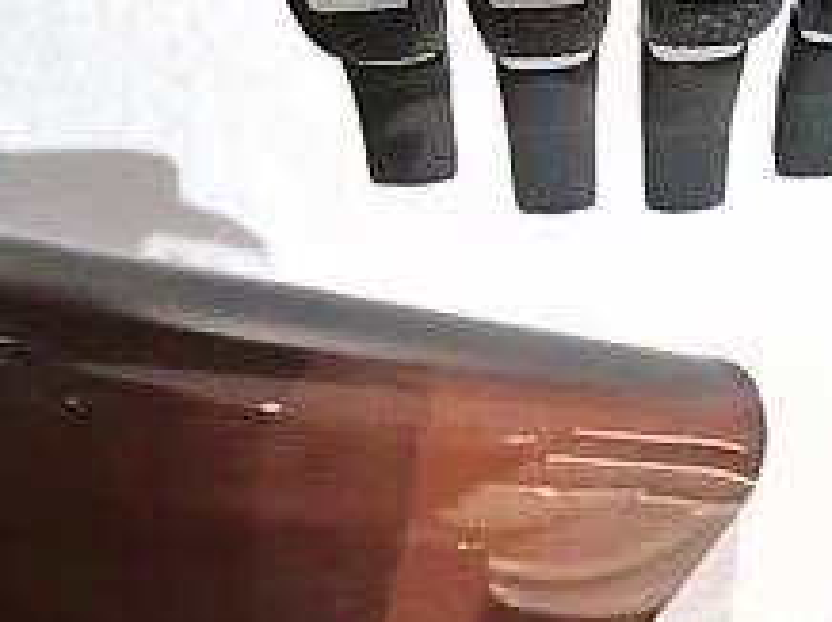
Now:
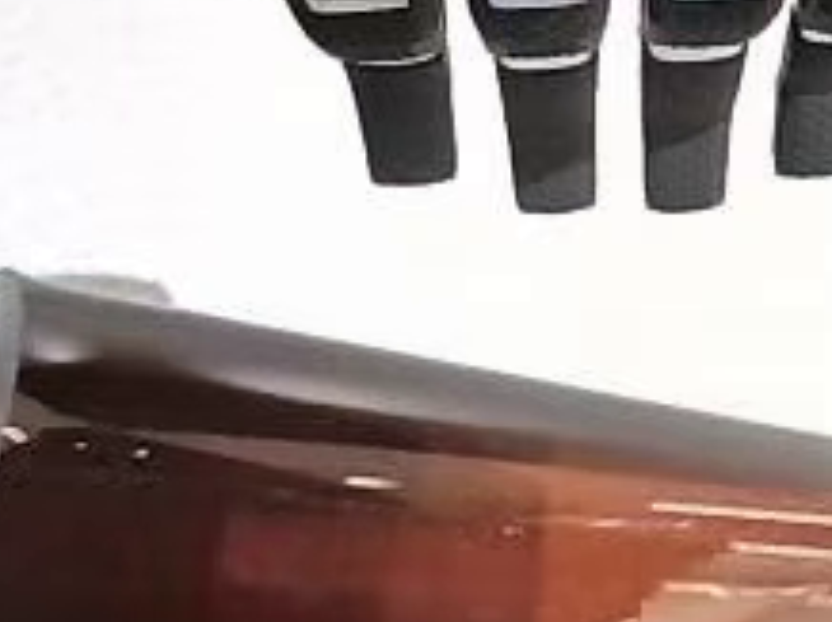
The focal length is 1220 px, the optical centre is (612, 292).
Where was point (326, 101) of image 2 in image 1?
out of view
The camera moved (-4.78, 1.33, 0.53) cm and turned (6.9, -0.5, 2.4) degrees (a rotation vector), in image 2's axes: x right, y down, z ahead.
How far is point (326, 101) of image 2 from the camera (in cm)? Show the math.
Match in image 1: out of view, so can't triangulate
Estimated depth ≈ 52.9 cm
